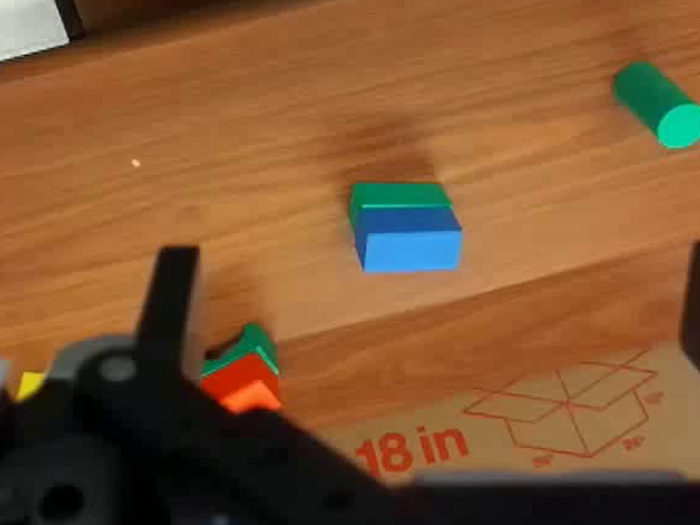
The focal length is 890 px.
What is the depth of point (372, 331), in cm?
65.1
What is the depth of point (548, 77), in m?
0.566
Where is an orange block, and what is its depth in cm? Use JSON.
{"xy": [240, 383], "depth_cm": 61.6}
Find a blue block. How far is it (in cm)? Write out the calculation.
Pixel: (409, 237)
Edges: (355, 241), (461, 237)
Span in the image = sqrt((461 - 355)^2 + (241 - 237)^2) = 106 px
True span ≈ 6.6 cm
Depth = focal length * true span / span in the image = 890 * 6.6 / 106 = 55.4 cm
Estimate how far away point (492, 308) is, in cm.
65.6
